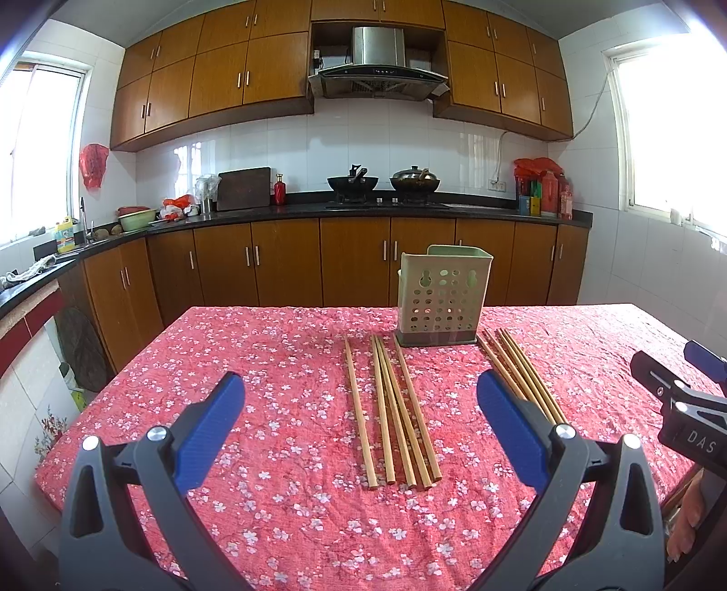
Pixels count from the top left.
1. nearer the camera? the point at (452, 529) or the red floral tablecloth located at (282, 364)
The point at (452, 529).
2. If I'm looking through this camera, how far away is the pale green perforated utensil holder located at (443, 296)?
Around 38 cm.
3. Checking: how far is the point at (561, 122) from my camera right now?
Around 141 cm.
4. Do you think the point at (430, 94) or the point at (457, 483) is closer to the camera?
The point at (457, 483).
